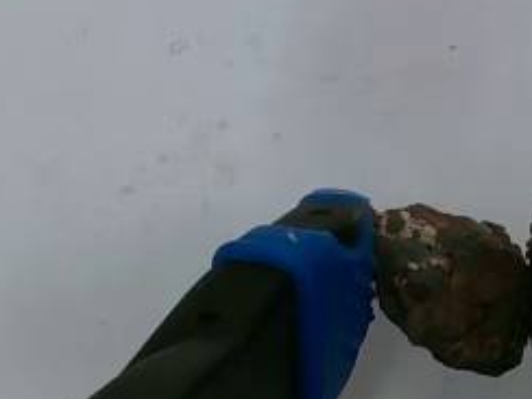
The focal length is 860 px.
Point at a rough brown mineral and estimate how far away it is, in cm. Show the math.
Location: (452, 273)
Edges: (378, 289), (530, 289)
Apparent span = 530 - 378 = 152 px
True span ≈ 2.5 cm
Distance from the camera = focal length * true span / apparent span = 860 * 2.5 / 152 = 14.1 cm
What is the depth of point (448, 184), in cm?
13.4
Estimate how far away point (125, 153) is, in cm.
13.0
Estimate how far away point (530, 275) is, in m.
0.14
